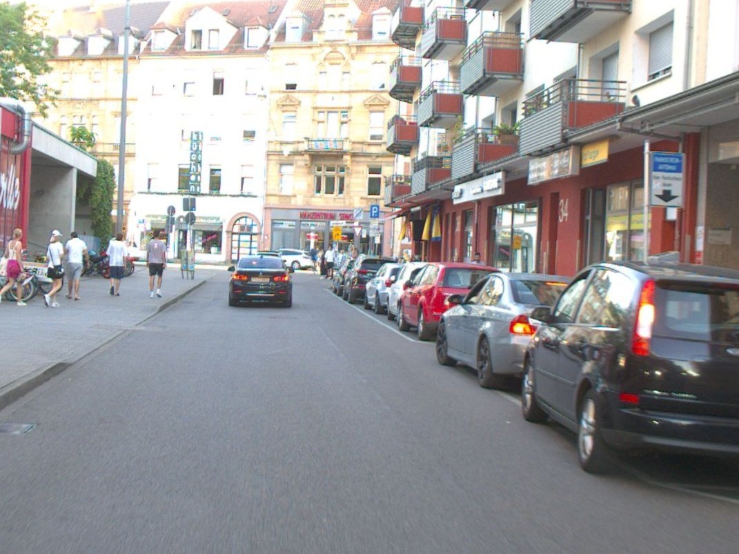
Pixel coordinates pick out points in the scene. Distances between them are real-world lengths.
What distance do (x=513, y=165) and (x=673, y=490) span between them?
2422 centimetres

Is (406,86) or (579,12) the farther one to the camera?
(406,86)

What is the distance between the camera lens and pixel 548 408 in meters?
10.9

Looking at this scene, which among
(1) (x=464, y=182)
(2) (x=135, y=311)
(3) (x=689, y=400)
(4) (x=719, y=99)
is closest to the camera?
(3) (x=689, y=400)

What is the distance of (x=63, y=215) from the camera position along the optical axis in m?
44.0

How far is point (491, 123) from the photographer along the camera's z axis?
134 ft

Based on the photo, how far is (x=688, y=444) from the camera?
799cm

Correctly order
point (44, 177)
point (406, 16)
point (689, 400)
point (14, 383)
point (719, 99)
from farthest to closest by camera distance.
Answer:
point (406, 16) → point (44, 177) → point (719, 99) → point (14, 383) → point (689, 400)

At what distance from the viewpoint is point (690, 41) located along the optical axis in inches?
832

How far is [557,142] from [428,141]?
2673cm

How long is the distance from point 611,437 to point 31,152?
30553 mm

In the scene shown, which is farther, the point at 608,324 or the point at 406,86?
the point at 406,86

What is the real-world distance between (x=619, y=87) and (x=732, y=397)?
1799 cm

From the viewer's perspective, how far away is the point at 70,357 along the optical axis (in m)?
15.4

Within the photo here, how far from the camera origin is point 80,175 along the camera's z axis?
4997 cm

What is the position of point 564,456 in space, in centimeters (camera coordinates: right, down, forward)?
(156, 137, 912)

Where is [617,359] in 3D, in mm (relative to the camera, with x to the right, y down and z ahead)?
(1814, 569, 8312)

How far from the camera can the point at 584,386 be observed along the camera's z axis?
890 cm

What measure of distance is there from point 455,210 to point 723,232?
2515 cm

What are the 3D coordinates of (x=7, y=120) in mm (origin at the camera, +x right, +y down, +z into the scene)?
(-10593, -4370, 31935)

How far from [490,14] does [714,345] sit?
33.5 m

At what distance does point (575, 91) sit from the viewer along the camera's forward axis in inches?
1196

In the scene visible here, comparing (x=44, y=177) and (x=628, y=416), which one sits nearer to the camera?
(x=628, y=416)
